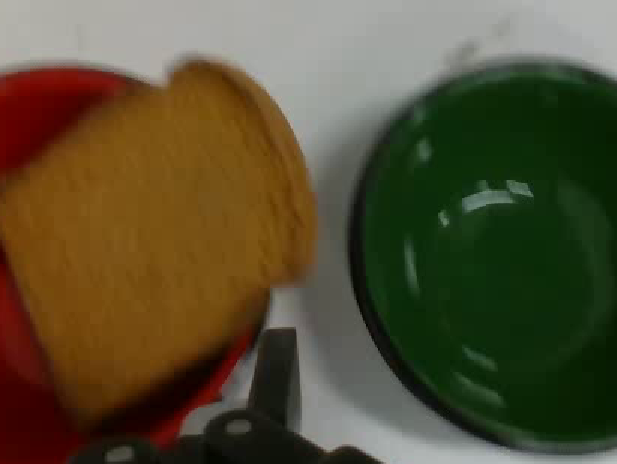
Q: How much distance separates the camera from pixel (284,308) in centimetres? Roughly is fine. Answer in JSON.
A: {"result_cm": 41}
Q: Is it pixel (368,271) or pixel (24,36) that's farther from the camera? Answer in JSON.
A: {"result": "pixel (24,36)"}
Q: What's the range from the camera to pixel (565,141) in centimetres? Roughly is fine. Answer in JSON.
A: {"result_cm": 40}
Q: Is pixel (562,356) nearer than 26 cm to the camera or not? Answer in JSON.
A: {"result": false}
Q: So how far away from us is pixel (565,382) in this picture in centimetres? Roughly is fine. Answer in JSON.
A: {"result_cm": 38}
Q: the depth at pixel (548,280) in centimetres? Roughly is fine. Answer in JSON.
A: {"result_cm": 40}
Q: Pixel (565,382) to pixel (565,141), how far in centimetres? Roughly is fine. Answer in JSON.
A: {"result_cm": 10}
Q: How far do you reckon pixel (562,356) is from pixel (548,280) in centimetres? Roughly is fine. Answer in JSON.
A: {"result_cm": 3}
